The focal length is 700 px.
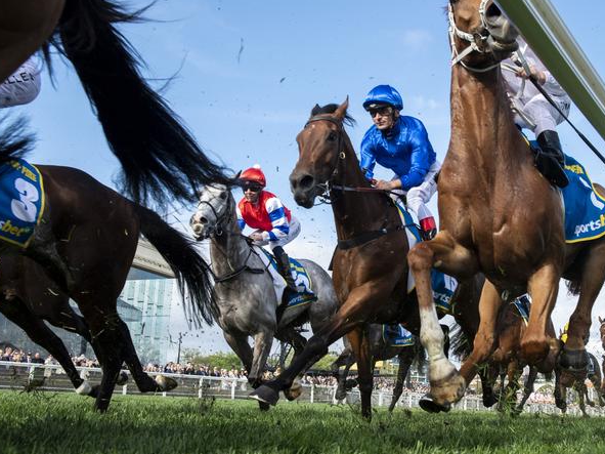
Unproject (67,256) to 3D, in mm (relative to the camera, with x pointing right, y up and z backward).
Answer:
(-1673, -211, -4998)

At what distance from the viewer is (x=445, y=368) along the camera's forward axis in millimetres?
3716

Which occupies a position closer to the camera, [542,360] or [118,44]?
[118,44]

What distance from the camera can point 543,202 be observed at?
4178mm

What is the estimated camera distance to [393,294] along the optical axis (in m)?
6.43

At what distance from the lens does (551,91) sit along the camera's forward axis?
16.2ft

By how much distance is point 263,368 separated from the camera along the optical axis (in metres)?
8.25

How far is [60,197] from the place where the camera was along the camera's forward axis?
4876 mm

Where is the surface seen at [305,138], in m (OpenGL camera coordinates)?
(0.03, 0.76, -6.08)

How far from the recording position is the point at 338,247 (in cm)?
627

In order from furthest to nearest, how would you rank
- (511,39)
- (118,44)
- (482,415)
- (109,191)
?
(482,415)
(109,191)
(511,39)
(118,44)

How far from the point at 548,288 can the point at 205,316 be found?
3114 mm

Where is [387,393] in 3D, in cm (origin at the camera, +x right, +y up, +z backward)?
(277, -541, -2296)

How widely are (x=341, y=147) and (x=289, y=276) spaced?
3.57m

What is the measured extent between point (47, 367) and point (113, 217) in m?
10.3

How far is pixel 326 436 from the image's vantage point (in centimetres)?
356

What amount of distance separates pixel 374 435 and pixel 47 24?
8.94 feet

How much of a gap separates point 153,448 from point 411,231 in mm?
4405

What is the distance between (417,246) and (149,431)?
6.25ft

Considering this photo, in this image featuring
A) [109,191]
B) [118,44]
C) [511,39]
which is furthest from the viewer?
[109,191]

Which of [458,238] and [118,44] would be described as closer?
[118,44]

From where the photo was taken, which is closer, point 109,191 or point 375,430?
point 375,430

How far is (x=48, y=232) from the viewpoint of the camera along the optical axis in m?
4.84
